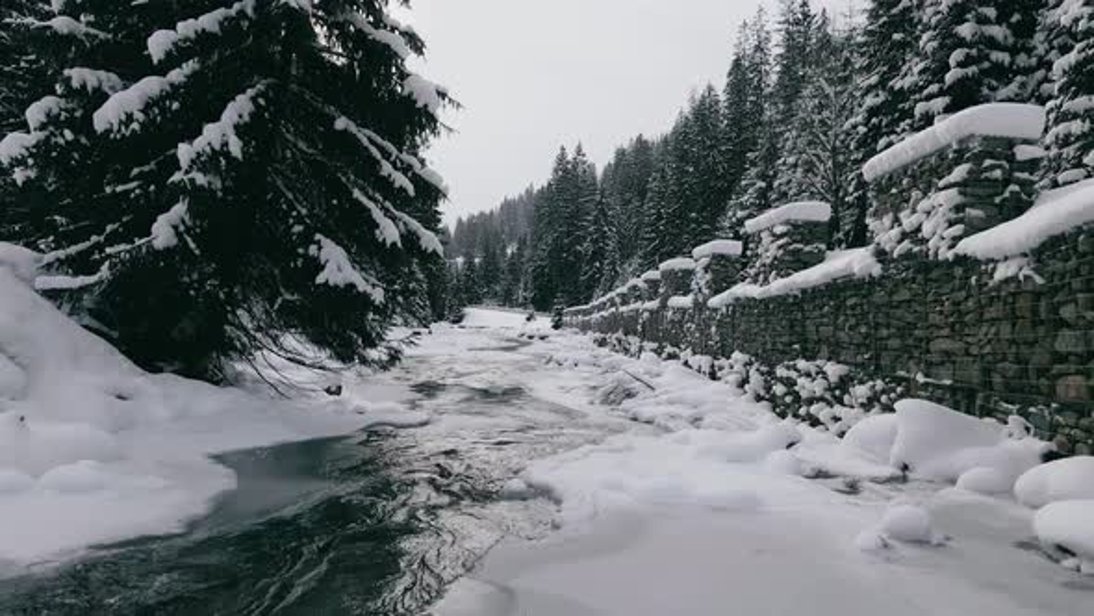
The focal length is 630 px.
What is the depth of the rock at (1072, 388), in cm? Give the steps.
Endpoints: (1055, 388), (1093, 388)
Actual size ≈ 27.2 cm
Size in the image = 1093 − 1055 = 38 px
Distance = focal length × actual size ÷ size in the image = 630 × 27.2 ÷ 38 = 450.9 cm
